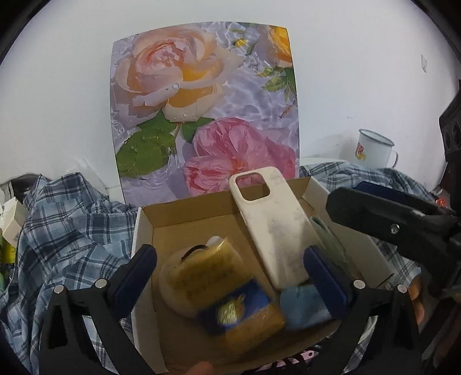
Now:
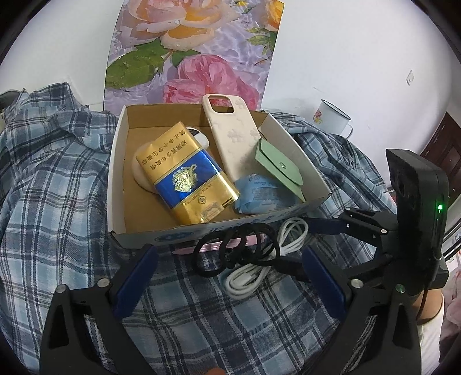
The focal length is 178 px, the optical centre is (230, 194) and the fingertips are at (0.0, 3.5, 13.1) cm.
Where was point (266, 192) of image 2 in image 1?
[319, 307]
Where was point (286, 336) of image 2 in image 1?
out of view
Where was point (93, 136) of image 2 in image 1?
[114, 243]
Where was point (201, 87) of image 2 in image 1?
[226, 161]
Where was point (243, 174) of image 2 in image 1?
[291, 279]
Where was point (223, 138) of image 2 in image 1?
[261, 236]
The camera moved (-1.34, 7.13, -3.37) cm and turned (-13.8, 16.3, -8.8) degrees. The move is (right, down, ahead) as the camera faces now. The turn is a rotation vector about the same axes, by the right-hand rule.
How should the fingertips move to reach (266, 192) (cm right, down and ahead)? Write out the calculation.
Match in image 1: (319, 307)
Lens distortion: too large to triangulate
Estimated depth ≈ 17.7 cm
Right of the camera = (x - centre x) × depth / focal length = (266 - 230) × 17.7 / 178 = 3.6 cm
Down from the camera = (y - centre y) × depth / focal length = (192 - 194) × 17.7 / 178 = -0.2 cm
Offset = (right, down, depth) - fingertips = (3.6, -0.2, 17.7) - (0.0, 3.5, 13.1) = (3.6, -3.7, 4.6) cm
Is that point where the fingertips would close? no
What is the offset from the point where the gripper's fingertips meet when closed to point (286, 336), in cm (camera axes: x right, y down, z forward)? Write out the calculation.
Match in image 1: out of view, so can't triangulate
Estimated depth ≈ 11.6 cm
Right of the camera ≈ 5.1 cm
Down from the camera ≈ 12.7 cm
Offset = (right, down, depth) - fingertips = (5.1, 12.7, 11.6) - (0.0, 3.5, 13.1) = (5.1, 9.2, -1.5) cm
Is that point where the fingertips would close? no
